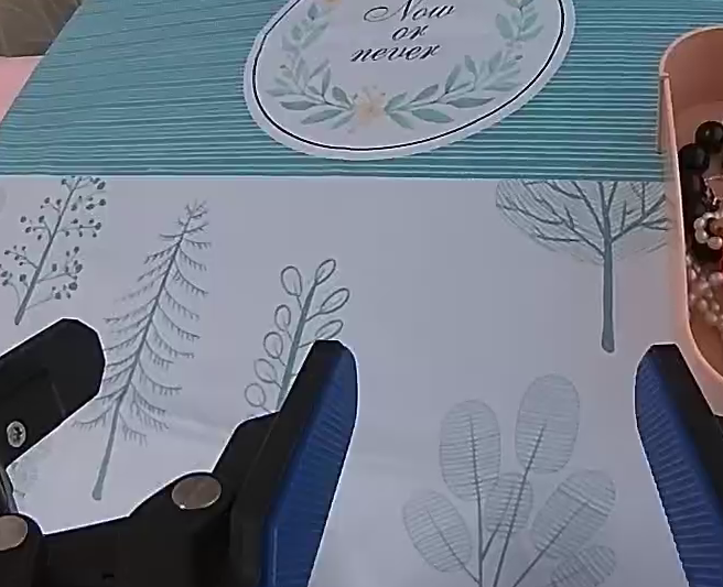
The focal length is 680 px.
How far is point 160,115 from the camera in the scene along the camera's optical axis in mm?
480

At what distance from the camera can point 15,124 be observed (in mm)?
543

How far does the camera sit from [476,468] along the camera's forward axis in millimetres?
287

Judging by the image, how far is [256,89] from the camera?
18.19 inches

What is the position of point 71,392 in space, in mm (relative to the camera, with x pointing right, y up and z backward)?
(-55, -20, -118)

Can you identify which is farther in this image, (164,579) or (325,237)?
(325,237)

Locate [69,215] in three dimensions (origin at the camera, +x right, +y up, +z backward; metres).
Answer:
(-0.212, 0.048, -0.453)

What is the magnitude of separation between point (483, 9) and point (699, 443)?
1.364 feet

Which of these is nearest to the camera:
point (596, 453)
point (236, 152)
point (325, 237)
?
point (596, 453)

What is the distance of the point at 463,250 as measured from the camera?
34.4cm

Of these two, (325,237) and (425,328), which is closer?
(425,328)

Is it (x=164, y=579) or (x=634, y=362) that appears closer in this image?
(x=164, y=579)

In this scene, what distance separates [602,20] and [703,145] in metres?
0.14

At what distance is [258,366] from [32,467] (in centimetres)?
15.9

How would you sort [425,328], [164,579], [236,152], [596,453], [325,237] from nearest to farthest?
1. [164,579]
2. [596,453]
3. [425,328]
4. [325,237]
5. [236,152]

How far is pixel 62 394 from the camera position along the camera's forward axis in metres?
0.12

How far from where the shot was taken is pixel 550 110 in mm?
375

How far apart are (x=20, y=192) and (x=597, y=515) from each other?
1.526 feet

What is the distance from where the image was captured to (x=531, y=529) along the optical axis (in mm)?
267

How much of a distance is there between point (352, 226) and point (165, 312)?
120 millimetres

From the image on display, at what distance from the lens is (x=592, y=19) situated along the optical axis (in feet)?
1.33

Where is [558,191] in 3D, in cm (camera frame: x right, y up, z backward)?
(10.4, 5.4, -34.5)

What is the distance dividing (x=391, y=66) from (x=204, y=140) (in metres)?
0.14
